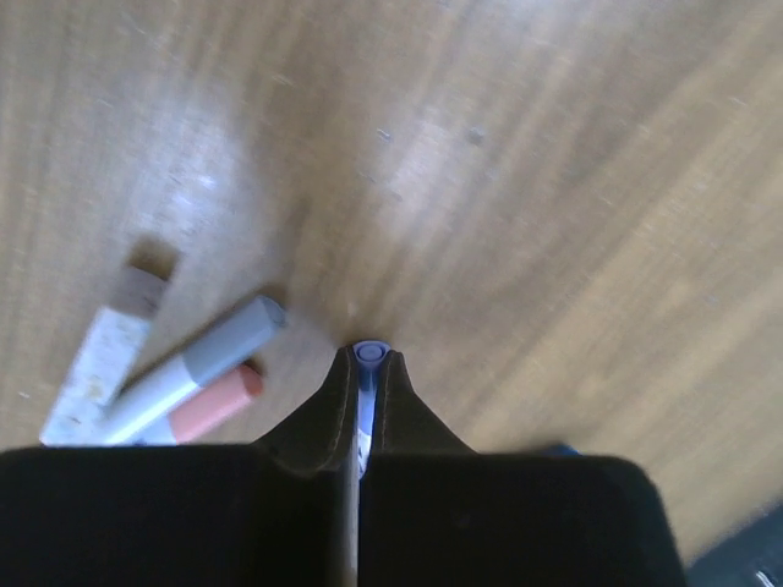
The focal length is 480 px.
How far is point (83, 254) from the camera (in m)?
0.12
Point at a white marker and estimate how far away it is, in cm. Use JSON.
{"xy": [97, 373], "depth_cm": 12.0}
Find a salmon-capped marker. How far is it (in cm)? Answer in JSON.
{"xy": [213, 405], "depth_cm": 14.5}
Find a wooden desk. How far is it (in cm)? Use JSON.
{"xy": [551, 182], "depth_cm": 13.3}
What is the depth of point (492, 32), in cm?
10.9
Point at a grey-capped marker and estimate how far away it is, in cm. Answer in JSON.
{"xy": [208, 361], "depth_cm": 13.5}
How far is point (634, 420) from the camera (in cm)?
20.4
